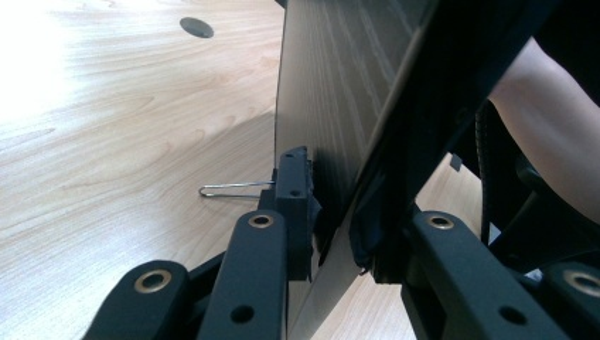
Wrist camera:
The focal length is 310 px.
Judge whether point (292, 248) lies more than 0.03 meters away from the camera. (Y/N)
Y
